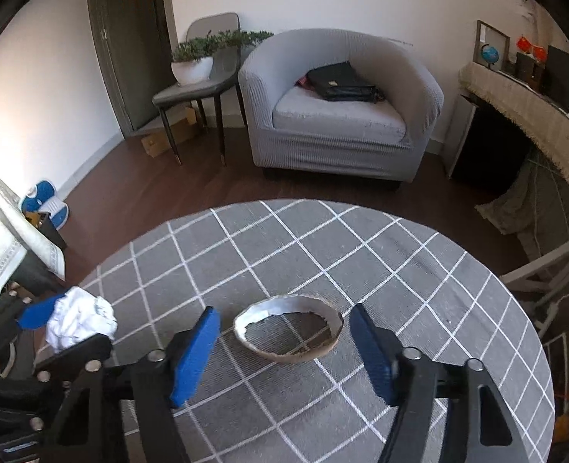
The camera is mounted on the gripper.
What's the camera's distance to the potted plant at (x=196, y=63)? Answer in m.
0.886

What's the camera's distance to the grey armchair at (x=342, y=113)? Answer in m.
0.734

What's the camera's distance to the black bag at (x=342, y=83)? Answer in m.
0.828

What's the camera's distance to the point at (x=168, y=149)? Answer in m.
1.396

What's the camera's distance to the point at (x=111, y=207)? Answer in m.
1.058

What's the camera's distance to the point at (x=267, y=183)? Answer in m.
1.059

